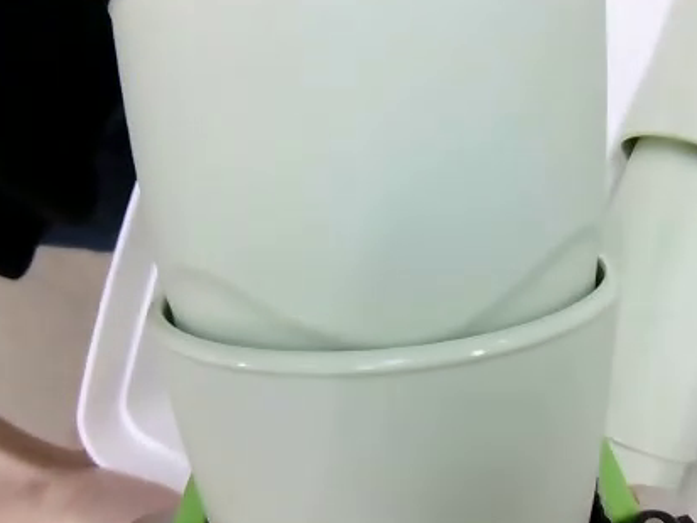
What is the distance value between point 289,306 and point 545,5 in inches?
1.83

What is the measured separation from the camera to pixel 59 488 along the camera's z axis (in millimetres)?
189

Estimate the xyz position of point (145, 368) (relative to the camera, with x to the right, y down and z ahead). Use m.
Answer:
(-0.080, 0.042, 0.230)

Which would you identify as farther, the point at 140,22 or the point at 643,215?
the point at 643,215

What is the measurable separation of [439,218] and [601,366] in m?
0.04

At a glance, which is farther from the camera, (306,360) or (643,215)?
(643,215)

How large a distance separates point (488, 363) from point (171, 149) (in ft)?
0.15

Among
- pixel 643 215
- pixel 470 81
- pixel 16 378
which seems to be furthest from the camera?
pixel 16 378

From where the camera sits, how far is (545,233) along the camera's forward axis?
0.07 metres

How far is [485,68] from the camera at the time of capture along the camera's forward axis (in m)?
0.06

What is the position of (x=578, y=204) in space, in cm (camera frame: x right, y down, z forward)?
(2.9, -0.7, 7.5)

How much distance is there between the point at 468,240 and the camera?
0.07 m

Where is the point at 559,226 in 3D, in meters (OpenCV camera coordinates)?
(0.026, -0.004, 0.073)

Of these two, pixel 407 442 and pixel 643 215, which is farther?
pixel 643 215

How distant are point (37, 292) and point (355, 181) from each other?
175.5 cm

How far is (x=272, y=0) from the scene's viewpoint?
0.197ft

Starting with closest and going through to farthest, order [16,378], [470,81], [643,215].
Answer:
[470,81] → [643,215] → [16,378]

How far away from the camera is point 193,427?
0.08 m

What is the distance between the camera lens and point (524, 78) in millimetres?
66

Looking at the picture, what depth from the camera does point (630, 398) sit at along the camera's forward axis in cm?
20.8

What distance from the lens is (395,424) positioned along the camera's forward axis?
0.07 meters

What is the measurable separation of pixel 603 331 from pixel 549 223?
0.066 feet
